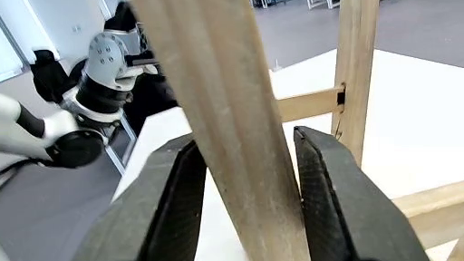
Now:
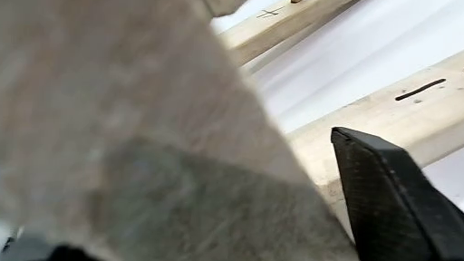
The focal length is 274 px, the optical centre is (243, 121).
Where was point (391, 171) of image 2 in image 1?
on the gripper
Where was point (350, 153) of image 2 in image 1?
on the gripper
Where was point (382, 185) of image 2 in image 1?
on the gripper
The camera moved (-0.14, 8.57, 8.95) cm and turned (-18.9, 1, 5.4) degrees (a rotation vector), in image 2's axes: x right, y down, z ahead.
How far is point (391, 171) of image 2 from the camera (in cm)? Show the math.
Match in image 1: it moves with the camera, so can't triangulate
Depth ≈ 6.1 cm
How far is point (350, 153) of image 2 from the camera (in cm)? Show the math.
Match in image 1: it moves with the camera, so can't triangulate
Depth ≈ 7.3 cm
